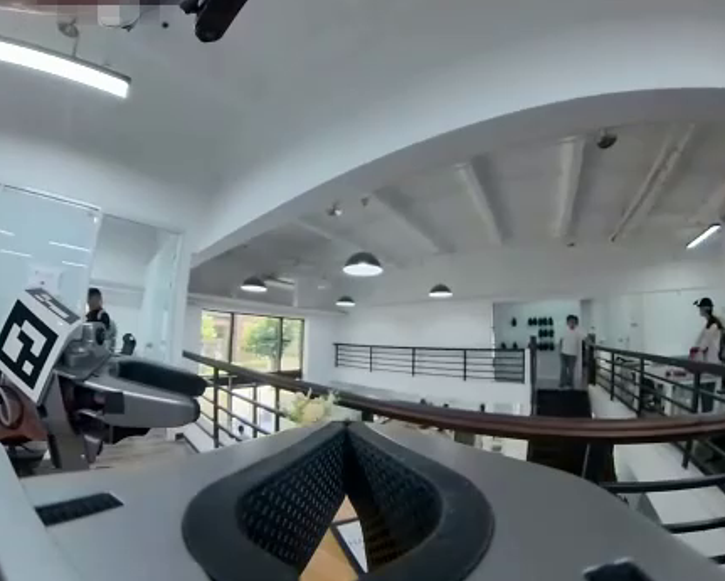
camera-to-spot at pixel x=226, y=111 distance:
2.4 m
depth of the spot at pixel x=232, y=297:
5.5 m
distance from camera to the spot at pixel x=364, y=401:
1.2 m
